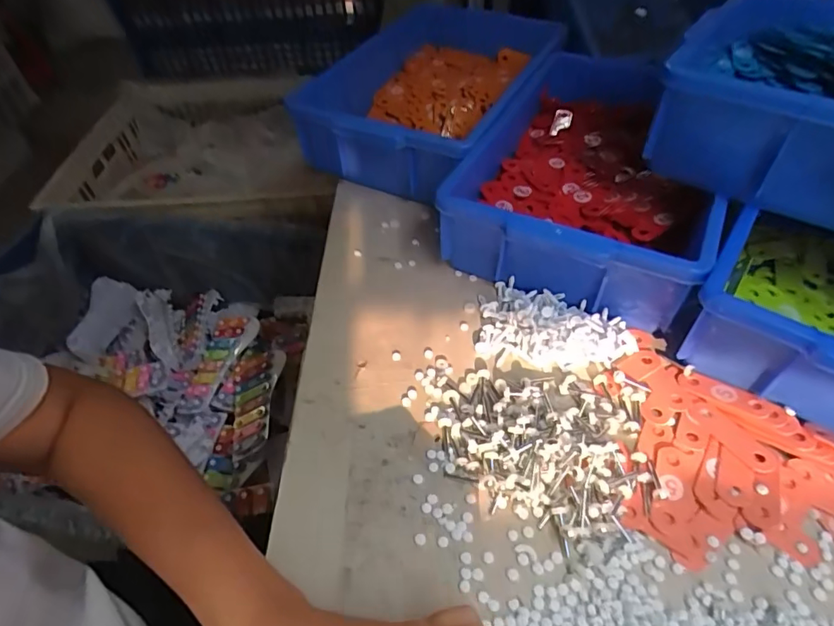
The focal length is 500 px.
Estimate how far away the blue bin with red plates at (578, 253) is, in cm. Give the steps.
Endpoints: (449, 174), (715, 260)
True span: about 30.9 cm
Apparent span = sqrt((715 - 449)^2 + (260 - 174)^2) = 280 px
Distance = focal length * true span / apparent span = 500 * 30.9 / 280 = 55.2 cm
